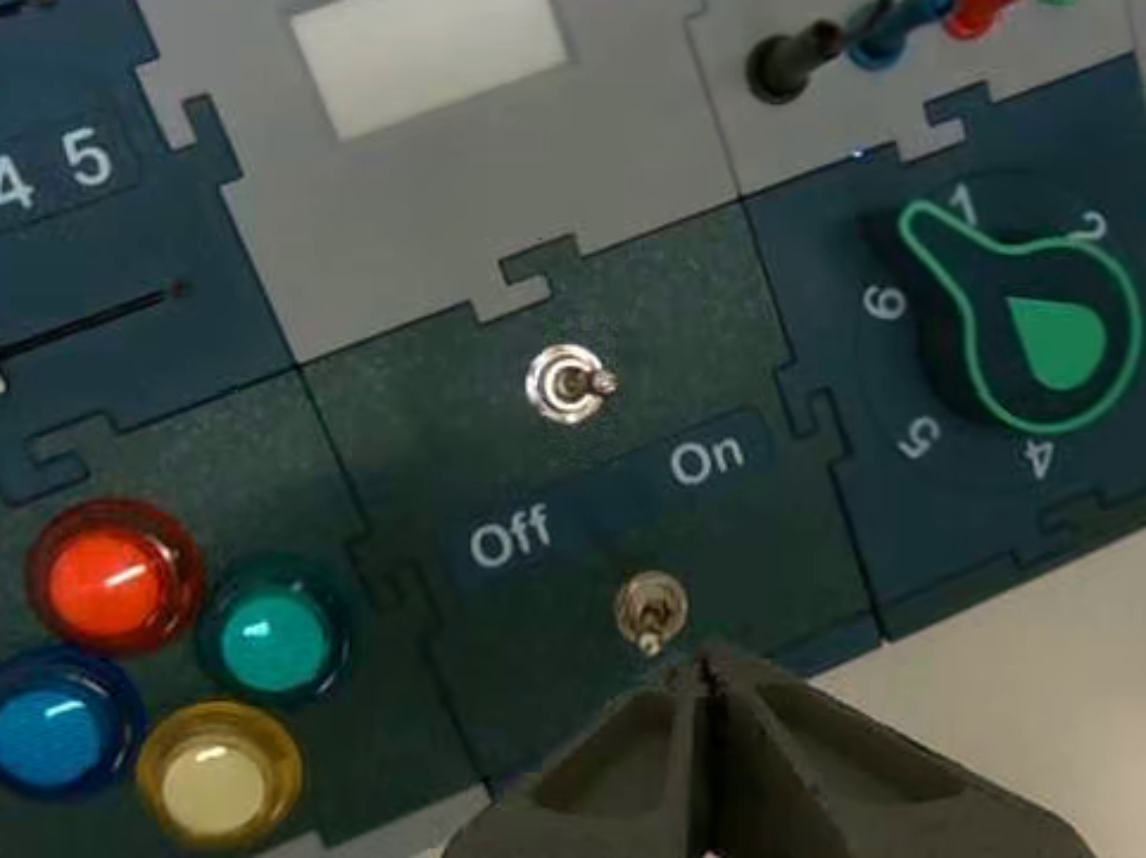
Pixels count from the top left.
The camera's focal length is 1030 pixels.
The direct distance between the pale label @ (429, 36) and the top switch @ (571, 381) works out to 0.07 metres.
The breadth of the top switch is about 0.02 metres.
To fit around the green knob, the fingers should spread 0.05 metres.
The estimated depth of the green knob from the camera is 0.22 metres.
